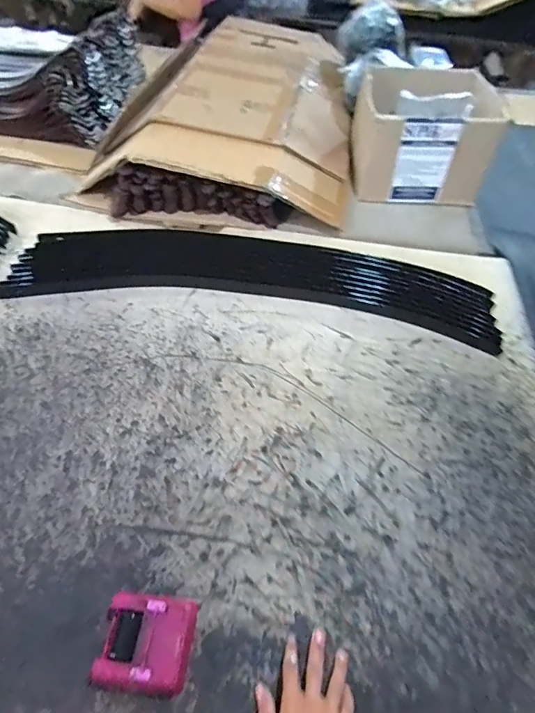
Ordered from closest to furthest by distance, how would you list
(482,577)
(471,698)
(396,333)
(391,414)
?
(471,698) → (482,577) → (391,414) → (396,333)

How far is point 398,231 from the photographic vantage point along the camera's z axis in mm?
1161

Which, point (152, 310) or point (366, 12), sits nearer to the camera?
point (152, 310)

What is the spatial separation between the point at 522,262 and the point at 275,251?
765mm

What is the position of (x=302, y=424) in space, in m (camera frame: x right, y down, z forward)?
(0.064, 0.124, 0.772)

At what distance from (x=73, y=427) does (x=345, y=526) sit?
496mm

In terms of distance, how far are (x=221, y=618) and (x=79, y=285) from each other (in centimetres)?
73.5

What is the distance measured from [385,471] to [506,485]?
0.673 ft

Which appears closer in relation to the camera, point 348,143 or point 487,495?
point 487,495

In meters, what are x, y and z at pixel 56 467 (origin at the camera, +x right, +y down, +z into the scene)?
(-0.353, 0.185, 0.704)

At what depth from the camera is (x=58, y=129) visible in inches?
51.80

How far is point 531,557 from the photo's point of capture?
2.131 feet

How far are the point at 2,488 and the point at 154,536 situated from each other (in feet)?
0.864

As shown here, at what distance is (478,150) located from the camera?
1.107 meters

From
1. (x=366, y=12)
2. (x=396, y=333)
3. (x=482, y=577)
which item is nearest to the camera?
(x=482, y=577)

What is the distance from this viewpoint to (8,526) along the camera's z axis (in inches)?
25.31

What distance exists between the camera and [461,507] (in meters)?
0.689

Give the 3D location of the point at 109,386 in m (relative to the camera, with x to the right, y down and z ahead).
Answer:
(-0.301, 0.058, 0.805)

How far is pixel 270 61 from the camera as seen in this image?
1.496 meters

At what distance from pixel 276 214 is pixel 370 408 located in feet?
1.937

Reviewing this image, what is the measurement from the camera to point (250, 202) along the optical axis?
109.4 cm

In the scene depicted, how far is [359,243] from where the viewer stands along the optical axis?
3.611 ft

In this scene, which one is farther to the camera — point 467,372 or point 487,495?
point 467,372
